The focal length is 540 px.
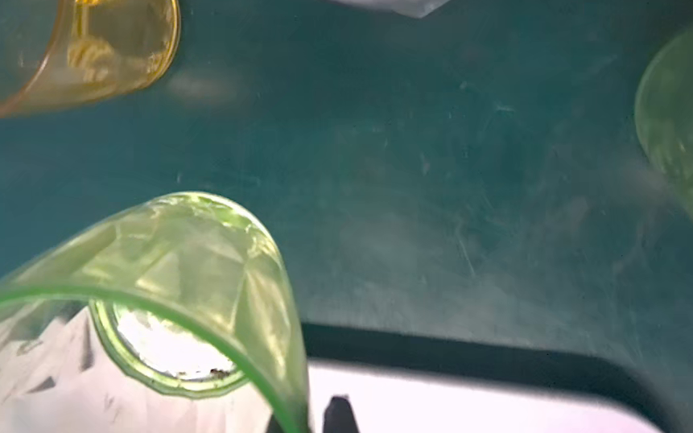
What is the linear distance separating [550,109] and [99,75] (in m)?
0.172

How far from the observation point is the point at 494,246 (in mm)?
227

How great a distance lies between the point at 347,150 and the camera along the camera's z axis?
9.22 inches

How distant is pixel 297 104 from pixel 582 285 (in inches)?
5.16

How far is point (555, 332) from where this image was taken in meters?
0.228

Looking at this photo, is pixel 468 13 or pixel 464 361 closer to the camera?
pixel 468 13

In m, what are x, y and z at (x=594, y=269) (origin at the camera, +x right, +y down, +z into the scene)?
(0.092, 0.016, 0.221)

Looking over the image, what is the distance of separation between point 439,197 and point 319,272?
0.061 meters

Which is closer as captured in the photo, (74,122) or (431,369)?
(431,369)

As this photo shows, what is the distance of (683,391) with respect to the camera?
0.727 feet

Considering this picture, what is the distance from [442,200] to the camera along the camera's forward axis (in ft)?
0.751

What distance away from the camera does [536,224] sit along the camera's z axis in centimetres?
22.2

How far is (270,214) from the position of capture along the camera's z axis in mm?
247

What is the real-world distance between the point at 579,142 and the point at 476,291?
0.222ft

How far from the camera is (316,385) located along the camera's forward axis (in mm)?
251

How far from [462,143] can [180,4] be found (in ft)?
0.466

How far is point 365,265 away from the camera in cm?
24.1

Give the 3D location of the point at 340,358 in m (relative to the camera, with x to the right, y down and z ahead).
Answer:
(-0.004, 0.056, 0.250)

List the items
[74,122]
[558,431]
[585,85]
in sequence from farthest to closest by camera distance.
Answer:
1. [74,122]
2. [558,431]
3. [585,85]

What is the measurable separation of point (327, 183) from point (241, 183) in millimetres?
41

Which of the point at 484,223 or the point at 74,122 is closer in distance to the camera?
the point at 484,223

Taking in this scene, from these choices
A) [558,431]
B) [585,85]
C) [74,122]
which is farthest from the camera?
[74,122]

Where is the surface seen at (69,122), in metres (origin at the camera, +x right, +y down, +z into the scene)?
(-0.144, -0.046, 0.265)
